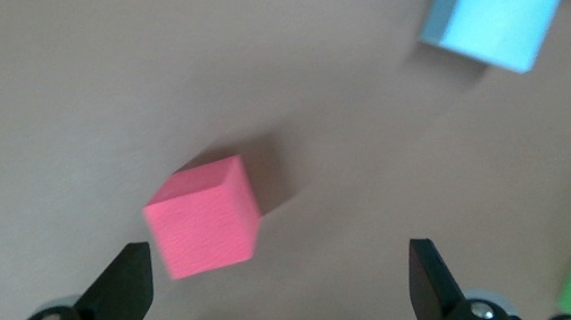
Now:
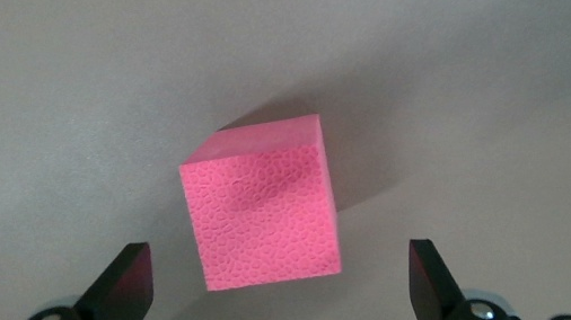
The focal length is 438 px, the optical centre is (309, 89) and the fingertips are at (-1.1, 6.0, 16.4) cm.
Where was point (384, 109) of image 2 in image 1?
[282, 146]
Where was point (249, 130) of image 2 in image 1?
[192, 172]
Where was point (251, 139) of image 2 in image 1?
[191, 180]
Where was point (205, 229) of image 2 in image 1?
[165, 242]
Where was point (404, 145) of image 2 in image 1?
[299, 168]
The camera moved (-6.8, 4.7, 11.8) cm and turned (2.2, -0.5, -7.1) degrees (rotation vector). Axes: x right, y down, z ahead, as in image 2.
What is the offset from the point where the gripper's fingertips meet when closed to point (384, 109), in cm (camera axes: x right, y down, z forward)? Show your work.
Same point in image 1: (282, 146)
Lens distortion: small
Corrected for the turn = (282, 146) rotated by (-2.2, 0.5, 7.1) degrees = (278, 160)
Parallax in x = 278 - 384 = -106 px
Pixels from centre = 278 - 309 = -31 px
Depth = (focal length * move right - pixels from centre * move ahead) / parallax = (438 * (-6.8) - (-31) * 11.8) / (-106) = (-2978.4 - (-365.8)) / (-106) = -2612.6 / (-106) = 24.6 cm
Right of the camera = (x - centre x) * depth / focal length = (384 - 309) * 24.6 / 438 = 4.2 cm
Down from the camera = (y - centre y) * depth / focal length = (109 - 89) * 24.6 / 438 = 1.1 cm
From the fingertips = (right, down, depth) - fingertips = (4.2, 1.1, 24.6) - (-1.1, 6.0, 16.4) = (5.3, -4.9, 8.2) cm
Between the fingers? no
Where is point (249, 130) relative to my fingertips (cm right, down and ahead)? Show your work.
Same point in image 1: (192, 172)
Lens distortion: small
Corrected for the turn = (192, 172) rotated by (-2.2, 0.5, 7.1) degrees = (185, 174)
Parallax in x = 185 - 249 = -64 px
Pixels from centre = 185 - 309 = -124 px
Depth = (focal length * move right - pixels from centre * move ahead) / parallax = (438 * (-6.8) - (-124) * 11.8) / (-64) = (-2978.4 - (-1463.2)) / (-64) = -1515.2 / (-64) = 23.7 cm
Right of the camera = (x - centre x) * depth / focal length = (249 - 309) * 23.7 / 438 = -3.2 cm
Down from the camera = (y - centre y) * depth / focal length = (130 - 89) * 23.7 / 438 = 2.2 cm
From the fingertips = (right, down, depth) - fingertips = (-3.2, 2.2, 23.7) - (-1.1, 6.0, 16.4) = (-2.1, -3.8, 7.3) cm
Between the fingers? no
